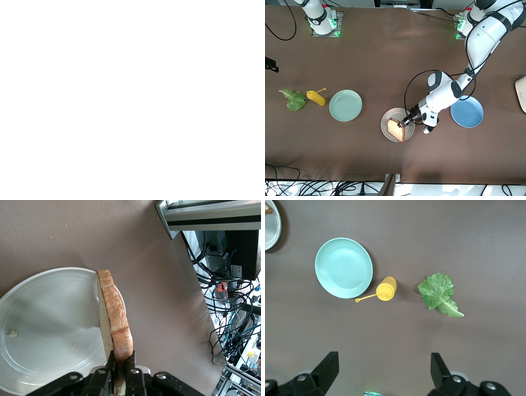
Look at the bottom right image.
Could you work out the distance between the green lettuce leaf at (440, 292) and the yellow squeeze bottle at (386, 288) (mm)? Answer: 205 mm
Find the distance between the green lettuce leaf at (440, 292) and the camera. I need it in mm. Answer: 518 mm
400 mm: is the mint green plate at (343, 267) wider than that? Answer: No
